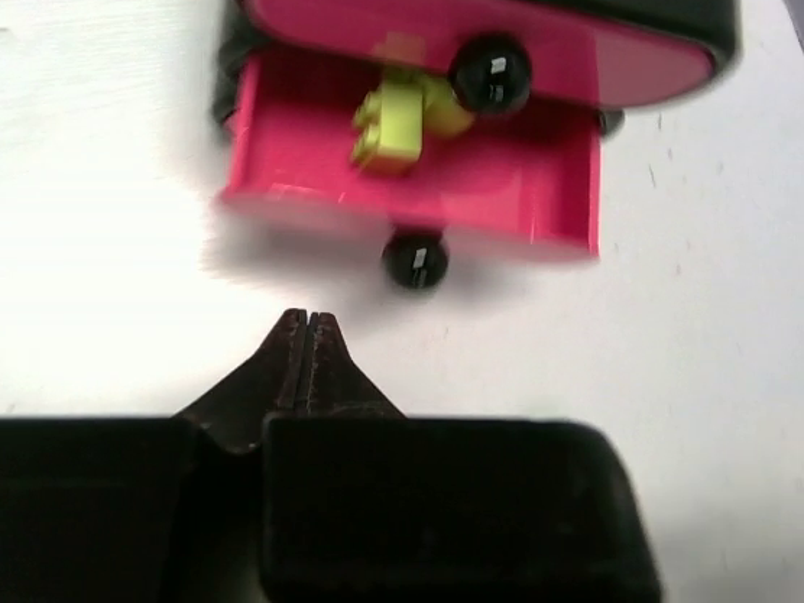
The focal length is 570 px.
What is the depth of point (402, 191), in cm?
28.0
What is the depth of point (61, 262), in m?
0.307
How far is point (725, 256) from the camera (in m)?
0.414
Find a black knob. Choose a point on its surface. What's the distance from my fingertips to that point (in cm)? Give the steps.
Where the fingertips would meet: pixel (309, 325), depth ≈ 14.9 cm
Black knob: pixel (490, 71), depth ≈ 20.2 cm
Ahead = object depth - fingertip depth = 20.2 - 14.9 = 5.3 cm
Right of the fingertips ≈ 6.3 cm
Down from the fingertips ≈ -8.5 cm
Straight-line distance = √(ahead² + right² + down²) = √(5.3² + 6.3² + (-8.5)²) = 11.8 cm
